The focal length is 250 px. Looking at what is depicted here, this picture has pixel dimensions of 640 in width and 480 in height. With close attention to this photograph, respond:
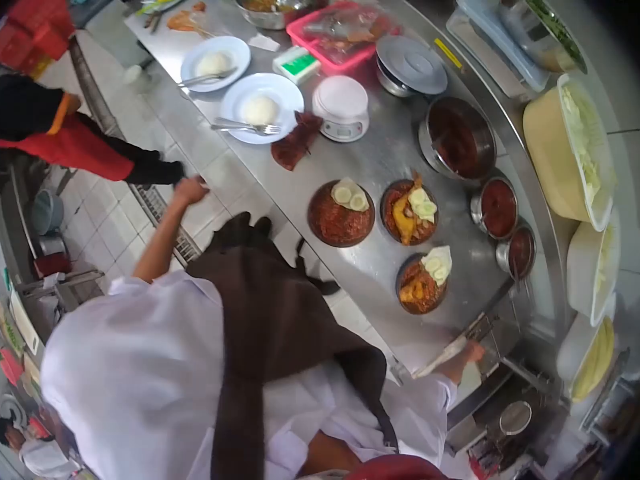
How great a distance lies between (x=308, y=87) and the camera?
2.212 ft

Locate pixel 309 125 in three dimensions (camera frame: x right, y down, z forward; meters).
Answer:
(-0.024, -0.307, 0.607)

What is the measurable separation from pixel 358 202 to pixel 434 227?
0.827ft

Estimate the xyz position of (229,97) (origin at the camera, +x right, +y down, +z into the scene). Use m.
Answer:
(-0.253, -0.418, 0.594)

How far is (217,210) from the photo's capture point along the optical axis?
146.8 centimetres

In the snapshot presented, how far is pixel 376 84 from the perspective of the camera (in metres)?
0.661

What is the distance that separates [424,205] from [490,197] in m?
0.232

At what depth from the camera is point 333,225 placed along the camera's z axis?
658 mm

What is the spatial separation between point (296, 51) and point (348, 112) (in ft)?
0.790

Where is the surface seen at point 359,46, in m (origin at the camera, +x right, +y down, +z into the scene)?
(0.120, -0.534, 0.518)

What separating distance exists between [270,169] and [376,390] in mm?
590

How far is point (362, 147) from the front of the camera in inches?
26.24

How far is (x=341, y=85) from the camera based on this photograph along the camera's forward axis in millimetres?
580

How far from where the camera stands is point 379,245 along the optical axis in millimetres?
689

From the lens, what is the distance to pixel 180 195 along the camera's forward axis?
1.503 ft

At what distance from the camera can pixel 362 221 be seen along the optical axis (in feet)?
2.148

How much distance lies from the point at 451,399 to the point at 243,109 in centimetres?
86.5
